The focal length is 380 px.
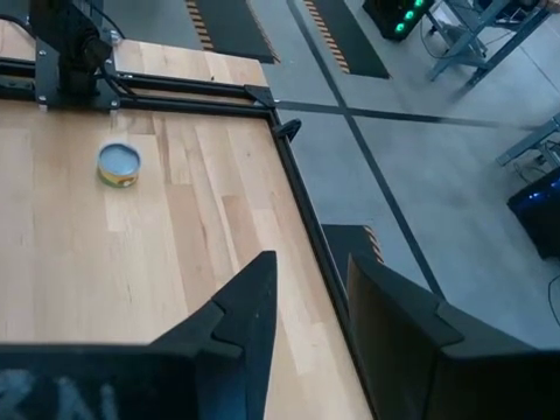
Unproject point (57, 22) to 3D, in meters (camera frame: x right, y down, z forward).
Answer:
(-0.302, -0.254, 0.498)

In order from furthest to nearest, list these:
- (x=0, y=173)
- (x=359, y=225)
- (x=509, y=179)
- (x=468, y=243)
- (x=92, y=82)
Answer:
(x=509, y=179) > (x=468, y=243) > (x=359, y=225) > (x=92, y=82) > (x=0, y=173)

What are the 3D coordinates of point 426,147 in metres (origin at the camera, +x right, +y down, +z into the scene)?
(1.030, -0.441, 2.675)

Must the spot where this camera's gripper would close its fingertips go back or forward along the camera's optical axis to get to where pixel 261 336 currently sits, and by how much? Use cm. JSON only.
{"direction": "back", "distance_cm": 3.1}

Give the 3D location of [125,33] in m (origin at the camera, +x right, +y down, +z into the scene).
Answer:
(-0.851, -0.972, 2.033)

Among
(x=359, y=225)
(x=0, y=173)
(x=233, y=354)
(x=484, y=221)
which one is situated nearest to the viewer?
(x=233, y=354)

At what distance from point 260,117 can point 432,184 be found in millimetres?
1970

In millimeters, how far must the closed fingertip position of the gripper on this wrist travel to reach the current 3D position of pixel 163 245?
496

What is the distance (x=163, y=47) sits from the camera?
79.8cm

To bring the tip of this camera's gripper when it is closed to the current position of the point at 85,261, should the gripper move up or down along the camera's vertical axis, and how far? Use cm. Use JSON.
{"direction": "down", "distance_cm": 5.4}

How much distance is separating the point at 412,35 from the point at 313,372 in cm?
378.6

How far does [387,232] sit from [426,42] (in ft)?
8.156

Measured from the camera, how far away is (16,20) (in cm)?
66.5

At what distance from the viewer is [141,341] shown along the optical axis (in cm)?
49.0

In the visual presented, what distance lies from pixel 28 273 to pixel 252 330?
519 millimetres

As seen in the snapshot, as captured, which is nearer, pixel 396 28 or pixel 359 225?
pixel 359 225

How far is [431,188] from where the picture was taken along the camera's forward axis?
2452 mm

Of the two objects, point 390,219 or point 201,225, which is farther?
point 390,219

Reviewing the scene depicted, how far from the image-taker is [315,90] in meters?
2.475

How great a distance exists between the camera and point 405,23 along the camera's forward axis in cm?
328.9

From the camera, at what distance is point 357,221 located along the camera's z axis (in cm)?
202.0

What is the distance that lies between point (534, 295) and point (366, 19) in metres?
2.606

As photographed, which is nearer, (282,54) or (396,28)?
(282,54)

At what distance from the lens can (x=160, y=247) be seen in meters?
0.565

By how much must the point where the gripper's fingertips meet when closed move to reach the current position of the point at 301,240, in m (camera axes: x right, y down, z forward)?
(0.030, 0.038, 0.573)

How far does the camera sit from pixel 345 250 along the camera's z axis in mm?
1853

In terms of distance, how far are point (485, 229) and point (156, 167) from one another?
2.400 meters
